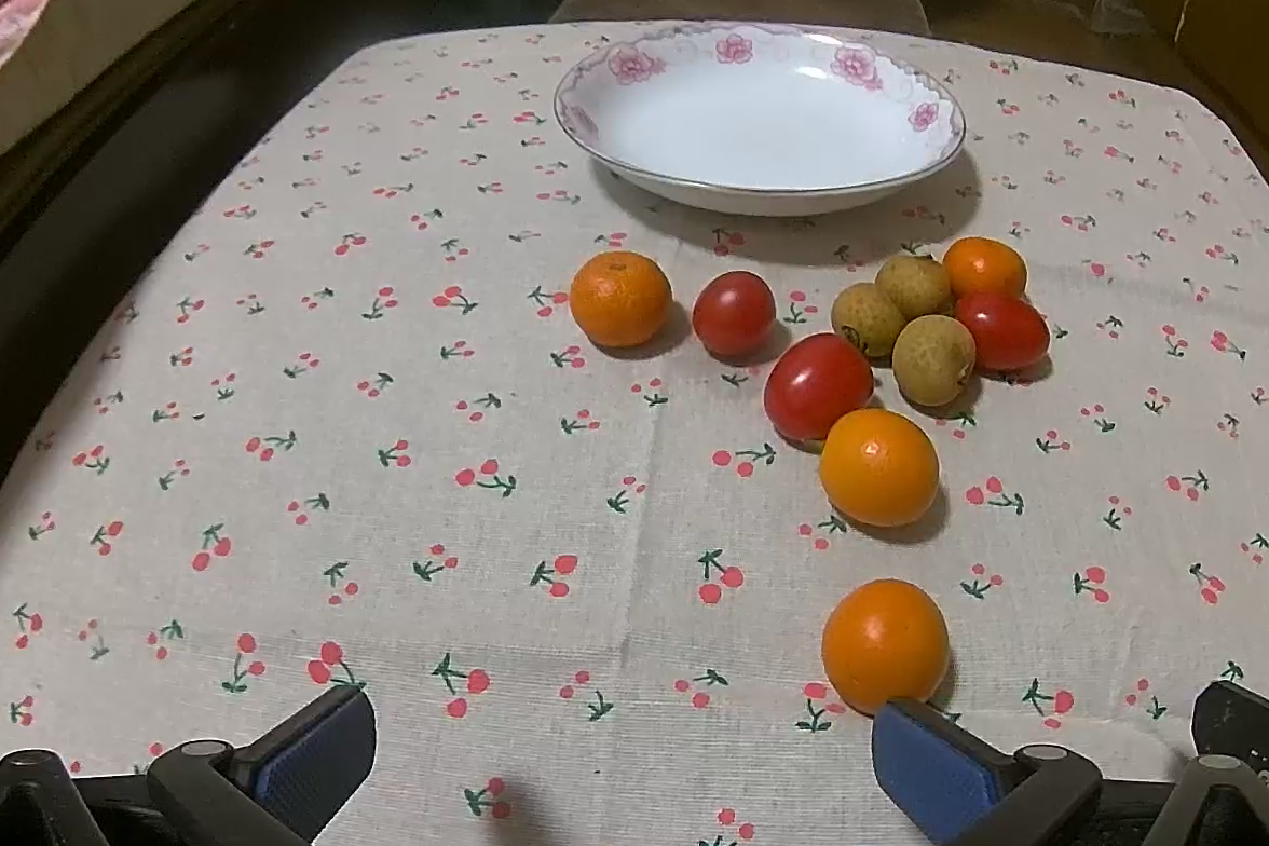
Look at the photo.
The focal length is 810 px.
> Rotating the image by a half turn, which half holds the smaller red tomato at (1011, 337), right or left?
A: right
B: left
B
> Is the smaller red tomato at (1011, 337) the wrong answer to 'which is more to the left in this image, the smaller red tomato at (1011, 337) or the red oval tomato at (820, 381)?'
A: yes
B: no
A
